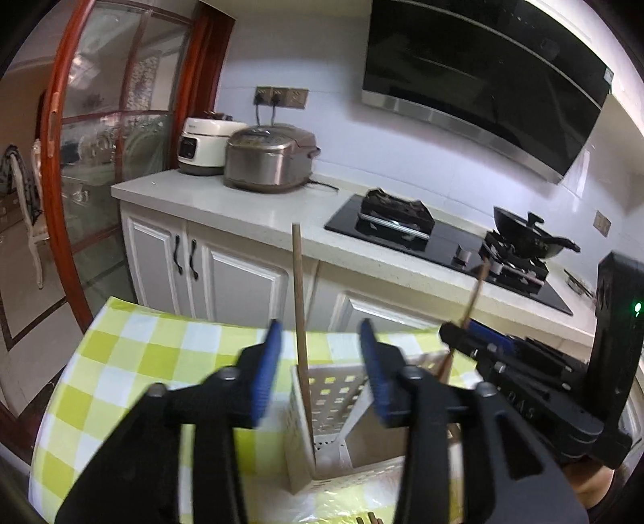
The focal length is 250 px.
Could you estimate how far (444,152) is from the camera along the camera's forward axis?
0.829 metres

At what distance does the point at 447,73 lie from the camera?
55.0 cm

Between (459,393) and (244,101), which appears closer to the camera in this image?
(459,393)

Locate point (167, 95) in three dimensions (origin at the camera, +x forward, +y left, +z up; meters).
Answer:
(0.804, 0.731, 0.806)

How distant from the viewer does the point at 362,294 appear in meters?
0.540

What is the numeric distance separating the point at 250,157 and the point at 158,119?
2.287 feet

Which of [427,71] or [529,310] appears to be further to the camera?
[427,71]

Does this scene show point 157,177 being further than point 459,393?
Yes

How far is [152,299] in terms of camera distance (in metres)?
0.811

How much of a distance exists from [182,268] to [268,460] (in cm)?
62.3

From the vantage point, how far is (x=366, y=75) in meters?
0.668

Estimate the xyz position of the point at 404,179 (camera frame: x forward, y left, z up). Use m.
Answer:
(0.928, -0.336, 0.347)

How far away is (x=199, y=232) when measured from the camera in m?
0.591

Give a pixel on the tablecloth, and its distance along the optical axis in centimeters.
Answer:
[133,355], 26.2 centimeters

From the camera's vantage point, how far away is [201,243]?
607 millimetres

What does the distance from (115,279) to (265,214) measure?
0.929 meters

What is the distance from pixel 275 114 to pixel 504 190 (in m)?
1.049

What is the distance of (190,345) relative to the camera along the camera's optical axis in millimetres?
313
